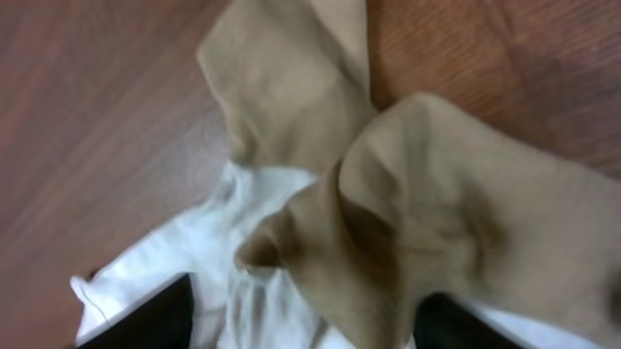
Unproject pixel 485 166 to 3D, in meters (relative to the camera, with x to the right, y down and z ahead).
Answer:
(0.053, -0.002, 0.094)

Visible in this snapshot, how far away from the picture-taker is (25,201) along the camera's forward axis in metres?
0.26

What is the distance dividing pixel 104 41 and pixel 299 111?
134 mm

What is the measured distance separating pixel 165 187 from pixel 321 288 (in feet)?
0.38

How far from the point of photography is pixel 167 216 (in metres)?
0.18

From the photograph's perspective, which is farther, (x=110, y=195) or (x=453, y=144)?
(x=110, y=195)

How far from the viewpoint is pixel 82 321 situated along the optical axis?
0.25m

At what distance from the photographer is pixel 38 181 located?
0.24m

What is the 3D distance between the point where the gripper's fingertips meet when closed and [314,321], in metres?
0.05

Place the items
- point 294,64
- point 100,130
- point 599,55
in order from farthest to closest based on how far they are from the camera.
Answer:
point 100,130
point 294,64
point 599,55

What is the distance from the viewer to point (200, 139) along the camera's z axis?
15.5 centimetres

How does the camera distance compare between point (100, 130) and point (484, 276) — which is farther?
point (100, 130)

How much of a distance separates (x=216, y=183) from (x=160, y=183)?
0.04m

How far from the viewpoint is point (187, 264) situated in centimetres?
17.5

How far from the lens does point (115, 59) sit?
6.81 inches

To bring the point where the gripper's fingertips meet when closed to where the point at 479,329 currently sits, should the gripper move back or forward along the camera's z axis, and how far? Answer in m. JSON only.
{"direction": "back", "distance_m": 0.033}

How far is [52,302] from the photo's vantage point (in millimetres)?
277

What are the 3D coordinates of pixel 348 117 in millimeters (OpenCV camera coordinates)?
(15, -20, 111)

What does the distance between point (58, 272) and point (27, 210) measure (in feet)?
0.20

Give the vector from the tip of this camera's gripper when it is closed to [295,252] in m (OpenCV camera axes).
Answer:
(-0.004, -0.009, 0.010)

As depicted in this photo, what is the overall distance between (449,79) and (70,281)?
305 millimetres

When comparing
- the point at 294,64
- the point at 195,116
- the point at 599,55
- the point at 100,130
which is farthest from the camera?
the point at 100,130

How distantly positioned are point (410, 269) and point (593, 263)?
5.2 centimetres

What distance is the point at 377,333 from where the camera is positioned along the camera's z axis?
96mm

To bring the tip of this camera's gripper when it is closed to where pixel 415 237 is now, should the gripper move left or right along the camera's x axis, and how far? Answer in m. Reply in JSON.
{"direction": "right", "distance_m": 0.036}

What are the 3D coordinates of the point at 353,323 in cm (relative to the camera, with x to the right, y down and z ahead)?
(1.4, 4.6, 9.7)

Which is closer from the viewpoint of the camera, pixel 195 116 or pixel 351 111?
pixel 351 111
